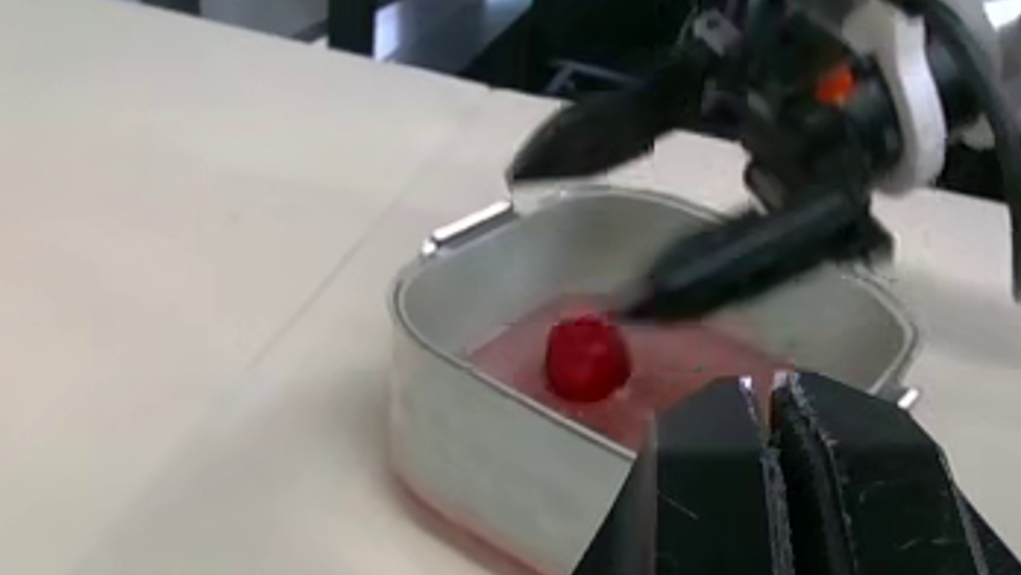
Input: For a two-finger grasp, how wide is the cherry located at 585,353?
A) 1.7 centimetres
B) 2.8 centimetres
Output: B)
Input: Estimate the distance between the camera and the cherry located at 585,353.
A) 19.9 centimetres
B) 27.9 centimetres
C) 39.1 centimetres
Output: C)
